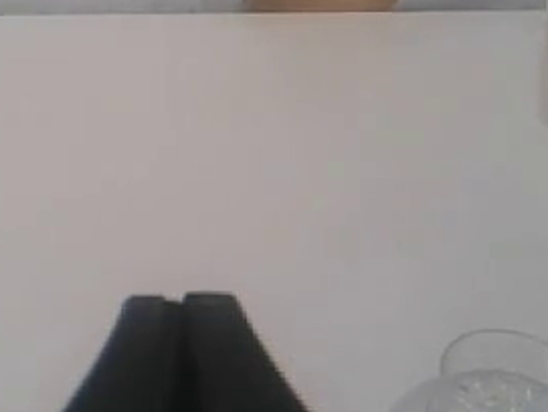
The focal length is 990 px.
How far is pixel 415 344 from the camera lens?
1.379 feet

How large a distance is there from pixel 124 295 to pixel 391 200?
147 mm

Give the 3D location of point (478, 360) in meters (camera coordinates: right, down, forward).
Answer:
(0.065, 0.049, 0.339)

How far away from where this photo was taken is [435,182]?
1.713ft

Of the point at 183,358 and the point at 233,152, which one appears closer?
the point at 183,358

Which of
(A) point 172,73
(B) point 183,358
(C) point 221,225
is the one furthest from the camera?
(A) point 172,73

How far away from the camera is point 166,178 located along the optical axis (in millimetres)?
518

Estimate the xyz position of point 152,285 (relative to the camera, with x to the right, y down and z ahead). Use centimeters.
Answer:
(-5.4, 3.5, 44.6)

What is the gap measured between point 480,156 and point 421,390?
23.5cm

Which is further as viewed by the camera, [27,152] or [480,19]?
[480,19]

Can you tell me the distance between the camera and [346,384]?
399 mm

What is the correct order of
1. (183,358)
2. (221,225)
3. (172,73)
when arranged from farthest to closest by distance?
(172,73) > (221,225) > (183,358)

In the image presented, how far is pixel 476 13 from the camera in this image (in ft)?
2.327

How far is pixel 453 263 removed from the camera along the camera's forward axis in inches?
18.35

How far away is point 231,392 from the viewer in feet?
0.307

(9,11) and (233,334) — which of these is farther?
(9,11)

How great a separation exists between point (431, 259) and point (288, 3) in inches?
11.67

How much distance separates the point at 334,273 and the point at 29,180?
170 mm

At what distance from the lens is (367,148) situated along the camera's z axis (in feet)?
1.803

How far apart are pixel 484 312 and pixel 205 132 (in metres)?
0.194

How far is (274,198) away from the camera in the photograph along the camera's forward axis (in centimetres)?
50.6

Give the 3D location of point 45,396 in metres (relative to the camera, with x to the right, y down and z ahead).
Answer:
(-0.088, 0.073, 0.388)

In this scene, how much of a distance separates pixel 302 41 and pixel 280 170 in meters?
0.165
